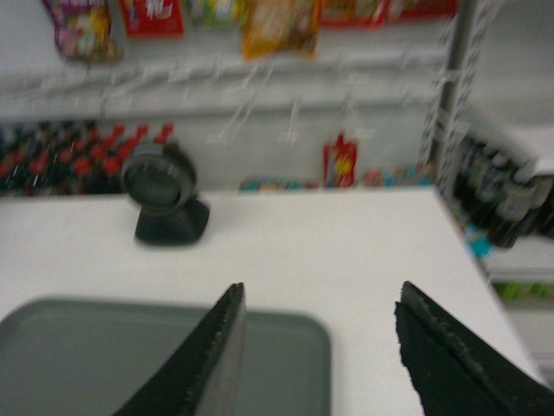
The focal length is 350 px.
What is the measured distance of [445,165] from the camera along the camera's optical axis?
1014 millimetres

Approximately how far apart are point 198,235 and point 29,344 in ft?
0.69

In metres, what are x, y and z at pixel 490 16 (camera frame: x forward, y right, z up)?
(0.801, 0.489, 0.440)

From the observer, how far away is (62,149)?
0.88 m

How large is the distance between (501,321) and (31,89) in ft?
3.68

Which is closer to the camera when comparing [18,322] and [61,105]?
[18,322]

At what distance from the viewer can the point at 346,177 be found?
0.99 meters

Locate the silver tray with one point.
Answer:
(102, 358)

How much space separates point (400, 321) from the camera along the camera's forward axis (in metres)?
0.09

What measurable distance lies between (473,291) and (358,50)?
66.3 centimetres

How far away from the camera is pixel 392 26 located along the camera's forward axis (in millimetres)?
815

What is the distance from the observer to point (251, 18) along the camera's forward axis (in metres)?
0.79

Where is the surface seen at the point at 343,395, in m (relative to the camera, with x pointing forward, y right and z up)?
(0.294, 0.057, -0.160)

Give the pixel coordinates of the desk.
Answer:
[348,252]

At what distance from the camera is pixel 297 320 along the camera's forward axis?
0.34m

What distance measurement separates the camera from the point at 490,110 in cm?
82.4

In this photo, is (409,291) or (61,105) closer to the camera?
(409,291)

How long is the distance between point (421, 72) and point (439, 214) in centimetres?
53.4

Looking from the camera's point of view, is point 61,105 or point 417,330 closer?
point 417,330
